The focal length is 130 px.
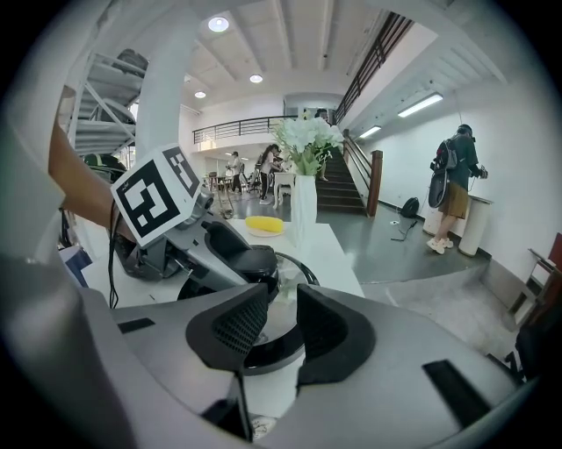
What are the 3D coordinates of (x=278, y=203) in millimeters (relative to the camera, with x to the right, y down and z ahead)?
(-90, -338, 3035)

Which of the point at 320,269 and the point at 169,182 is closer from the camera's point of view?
the point at 169,182

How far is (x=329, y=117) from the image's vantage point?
5.24m

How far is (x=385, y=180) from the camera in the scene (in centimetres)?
344.2

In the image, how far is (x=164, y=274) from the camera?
124 mm

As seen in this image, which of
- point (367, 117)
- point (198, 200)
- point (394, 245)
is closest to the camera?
point (198, 200)

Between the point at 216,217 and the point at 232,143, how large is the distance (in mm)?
7227

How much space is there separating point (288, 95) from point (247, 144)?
329.2 centimetres

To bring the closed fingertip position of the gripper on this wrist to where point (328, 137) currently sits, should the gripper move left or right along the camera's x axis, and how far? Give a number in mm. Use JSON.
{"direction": "right", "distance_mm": 109}

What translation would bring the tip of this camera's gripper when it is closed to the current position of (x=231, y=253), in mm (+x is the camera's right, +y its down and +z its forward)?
(-73, 2, 90)

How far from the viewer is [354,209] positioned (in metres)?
2.56

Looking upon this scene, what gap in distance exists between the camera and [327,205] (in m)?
2.67

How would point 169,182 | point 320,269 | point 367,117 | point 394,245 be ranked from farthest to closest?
point 367,117 → point 394,245 → point 320,269 → point 169,182

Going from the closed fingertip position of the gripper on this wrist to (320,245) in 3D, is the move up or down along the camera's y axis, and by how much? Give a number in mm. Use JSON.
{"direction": "down", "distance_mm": 34}

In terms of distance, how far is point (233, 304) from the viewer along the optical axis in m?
0.07

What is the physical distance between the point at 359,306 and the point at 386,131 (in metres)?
5.12

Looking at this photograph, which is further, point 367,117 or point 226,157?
point 226,157

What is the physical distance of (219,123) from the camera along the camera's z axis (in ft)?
17.97

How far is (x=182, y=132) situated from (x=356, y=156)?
7455 mm

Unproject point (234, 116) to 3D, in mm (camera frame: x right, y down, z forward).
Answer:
(-2421, -5100, 5426)

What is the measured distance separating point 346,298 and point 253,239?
16.38 inches

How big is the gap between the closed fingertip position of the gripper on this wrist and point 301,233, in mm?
268

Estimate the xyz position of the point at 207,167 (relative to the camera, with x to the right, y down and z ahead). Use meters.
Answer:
(-3.690, -2.538, 5.796)

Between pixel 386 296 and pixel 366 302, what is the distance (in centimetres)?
114.5

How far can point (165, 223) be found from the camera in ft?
0.28

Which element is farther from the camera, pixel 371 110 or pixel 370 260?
pixel 371 110

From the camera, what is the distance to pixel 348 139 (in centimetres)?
360.9
